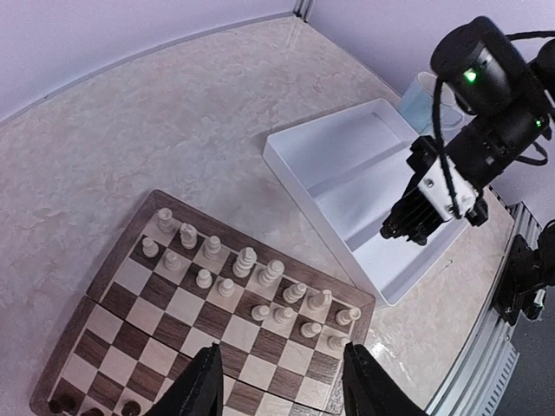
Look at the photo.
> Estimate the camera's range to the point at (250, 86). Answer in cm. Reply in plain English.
In camera coordinates, the point at (250, 86) has a depth of 48.7 centimeters.
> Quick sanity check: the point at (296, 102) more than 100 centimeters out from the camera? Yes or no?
No.
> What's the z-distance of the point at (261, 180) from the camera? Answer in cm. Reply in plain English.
The point at (261, 180) sits 40.2 centimeters from the camera.
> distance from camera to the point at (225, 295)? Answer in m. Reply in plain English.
The estimated depth of the point at (225, 295) from the camera is 0.293 meters.
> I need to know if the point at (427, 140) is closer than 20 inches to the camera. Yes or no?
Yes.
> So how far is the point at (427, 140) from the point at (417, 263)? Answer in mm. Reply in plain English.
The distance from the point at (427, 140) to the point at (417, 263) is 197 millimeters.
